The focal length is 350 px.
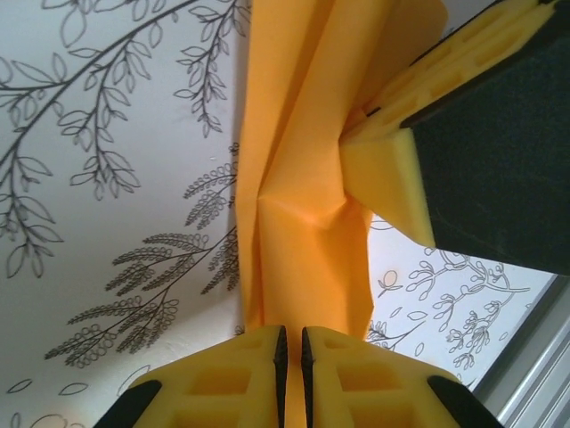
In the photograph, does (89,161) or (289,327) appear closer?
(89,161)

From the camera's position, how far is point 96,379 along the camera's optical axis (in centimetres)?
9.6

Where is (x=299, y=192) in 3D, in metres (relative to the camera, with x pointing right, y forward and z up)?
(0.004, 0.106, 0.007)

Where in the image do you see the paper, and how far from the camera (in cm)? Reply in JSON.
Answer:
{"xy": [303, 178], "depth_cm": 10.5}

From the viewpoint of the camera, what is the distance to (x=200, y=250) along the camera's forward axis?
0.335 ft

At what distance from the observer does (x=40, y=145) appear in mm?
81

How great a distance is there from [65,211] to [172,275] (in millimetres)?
32

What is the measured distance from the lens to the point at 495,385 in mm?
204

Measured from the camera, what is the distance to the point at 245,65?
98mm

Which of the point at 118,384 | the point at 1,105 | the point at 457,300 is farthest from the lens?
the point at 457,300

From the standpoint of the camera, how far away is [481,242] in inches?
3.35

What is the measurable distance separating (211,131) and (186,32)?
1.02 inches

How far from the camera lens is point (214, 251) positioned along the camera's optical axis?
0.104 meters

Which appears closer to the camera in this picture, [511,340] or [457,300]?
[457,300]

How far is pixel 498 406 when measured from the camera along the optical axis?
0.654 ft

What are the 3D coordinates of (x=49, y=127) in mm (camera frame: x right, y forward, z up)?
(-56, 81, 21)

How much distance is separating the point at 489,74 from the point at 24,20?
0.322ft

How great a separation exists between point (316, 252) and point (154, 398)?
0.214ft
